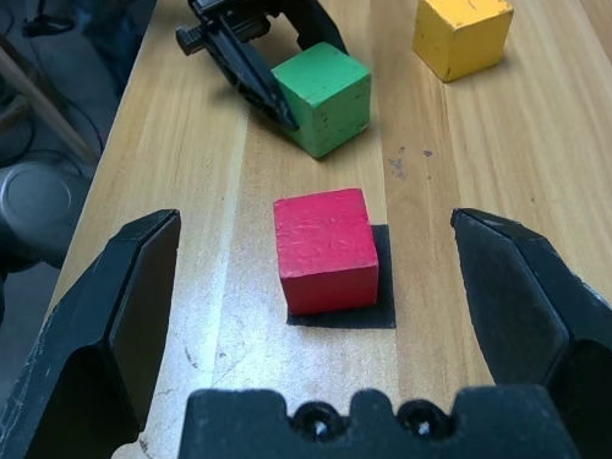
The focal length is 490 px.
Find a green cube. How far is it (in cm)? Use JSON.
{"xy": [326, 85], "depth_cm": 24.4}
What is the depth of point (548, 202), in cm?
23.0
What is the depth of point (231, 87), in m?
0.312
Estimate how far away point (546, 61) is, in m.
0.286
